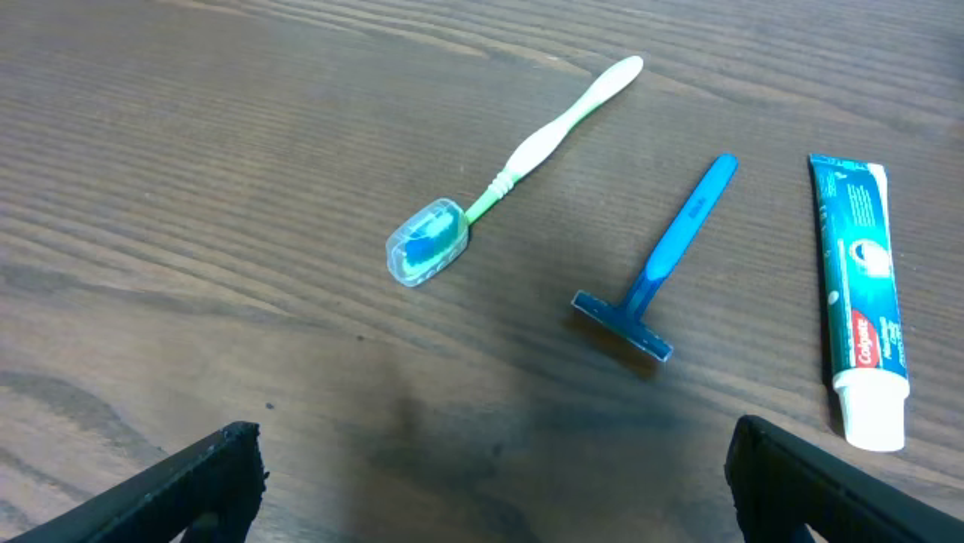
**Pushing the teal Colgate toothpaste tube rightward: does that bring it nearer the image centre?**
no

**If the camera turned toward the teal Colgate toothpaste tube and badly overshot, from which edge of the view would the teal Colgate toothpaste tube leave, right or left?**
left

